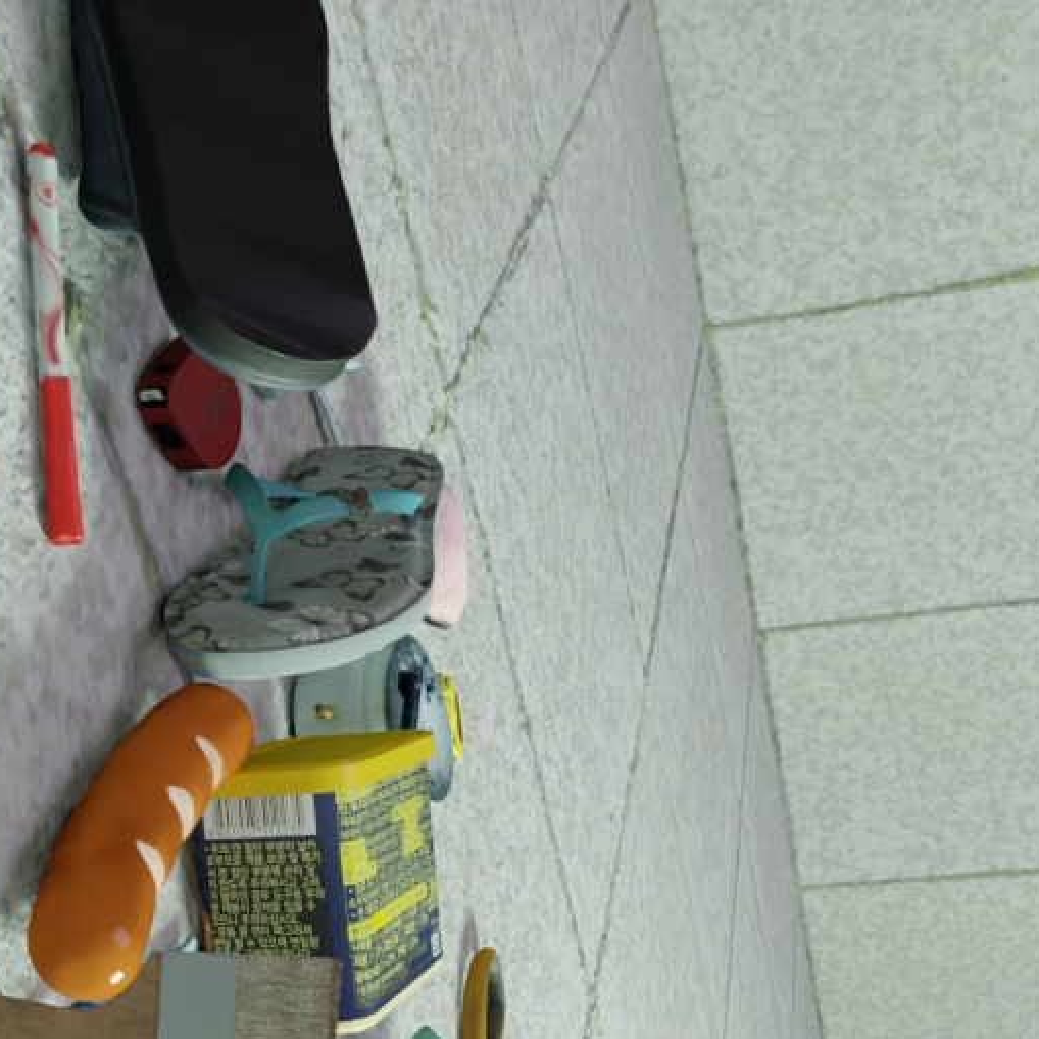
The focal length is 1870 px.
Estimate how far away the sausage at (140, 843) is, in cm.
64.2
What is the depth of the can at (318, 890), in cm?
77.3
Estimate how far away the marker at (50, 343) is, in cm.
64.8
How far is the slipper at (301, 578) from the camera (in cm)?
79.1
